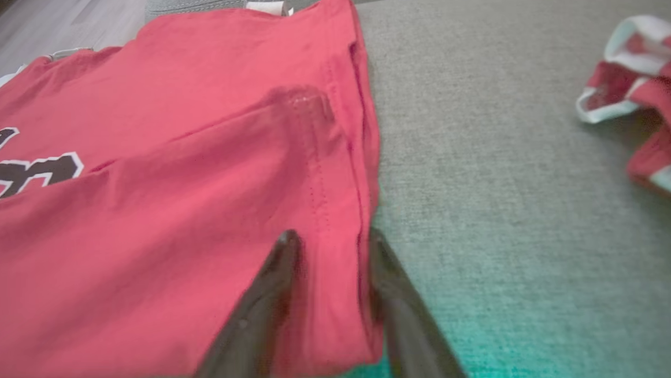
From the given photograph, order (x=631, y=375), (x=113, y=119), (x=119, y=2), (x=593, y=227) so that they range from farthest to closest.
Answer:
(x=119, y=2) > (x=113, y=119) > (x=593, y=227) > (x=631, y=375)

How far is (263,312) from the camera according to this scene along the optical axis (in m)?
0.071

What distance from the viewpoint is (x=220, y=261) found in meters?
0.102

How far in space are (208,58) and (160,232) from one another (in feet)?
0.430

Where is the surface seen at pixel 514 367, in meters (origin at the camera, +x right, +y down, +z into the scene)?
(0.049, 0.048, 0.073)

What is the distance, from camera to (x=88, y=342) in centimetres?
9.1

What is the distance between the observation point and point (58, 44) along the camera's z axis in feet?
3.816

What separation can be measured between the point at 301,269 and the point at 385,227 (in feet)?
0.108

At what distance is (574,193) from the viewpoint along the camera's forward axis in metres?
0.099

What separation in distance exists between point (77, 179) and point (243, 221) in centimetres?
8.6

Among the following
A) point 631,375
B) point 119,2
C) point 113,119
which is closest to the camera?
point 631,375

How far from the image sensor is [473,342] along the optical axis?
3.05 inches

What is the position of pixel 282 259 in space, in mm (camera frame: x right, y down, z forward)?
(-17, 22, 89)

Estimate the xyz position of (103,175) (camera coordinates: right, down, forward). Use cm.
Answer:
(-10.4, -0.6, 12.4)

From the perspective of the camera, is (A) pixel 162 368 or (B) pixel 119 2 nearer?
(A) pixel 162 368

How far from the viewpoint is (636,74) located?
0.092 metres

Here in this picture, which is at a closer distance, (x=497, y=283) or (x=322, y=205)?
(x=497, y=283)

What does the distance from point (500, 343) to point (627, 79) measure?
9.6 centimetres

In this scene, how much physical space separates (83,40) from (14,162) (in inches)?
55.35

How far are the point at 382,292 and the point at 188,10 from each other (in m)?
0.408

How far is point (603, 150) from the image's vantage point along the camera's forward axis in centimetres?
10.7

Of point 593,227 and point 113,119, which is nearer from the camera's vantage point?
point 593,227

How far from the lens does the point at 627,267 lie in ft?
0.274
